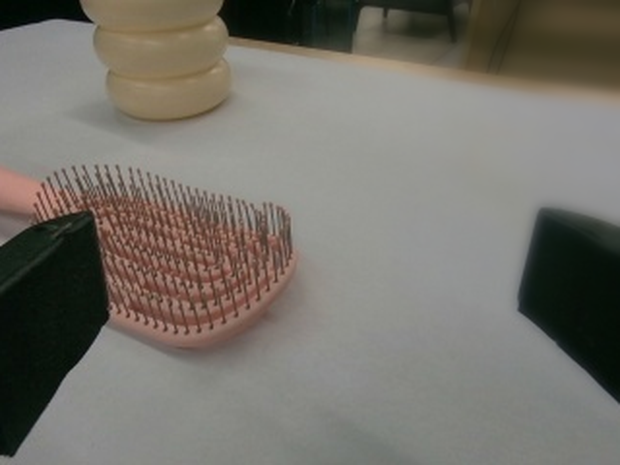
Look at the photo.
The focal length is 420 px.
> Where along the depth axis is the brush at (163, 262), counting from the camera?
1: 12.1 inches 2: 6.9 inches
2
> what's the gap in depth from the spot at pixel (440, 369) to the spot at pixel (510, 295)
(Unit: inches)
1.1 inches.
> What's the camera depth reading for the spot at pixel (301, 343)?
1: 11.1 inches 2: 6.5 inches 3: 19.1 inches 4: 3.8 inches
2
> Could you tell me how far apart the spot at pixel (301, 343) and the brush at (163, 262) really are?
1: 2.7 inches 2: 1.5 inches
1
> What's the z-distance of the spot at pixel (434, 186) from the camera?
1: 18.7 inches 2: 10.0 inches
2
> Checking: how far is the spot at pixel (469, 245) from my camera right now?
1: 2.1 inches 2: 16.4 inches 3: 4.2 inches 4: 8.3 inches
4
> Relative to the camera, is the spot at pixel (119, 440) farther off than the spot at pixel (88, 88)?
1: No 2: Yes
1
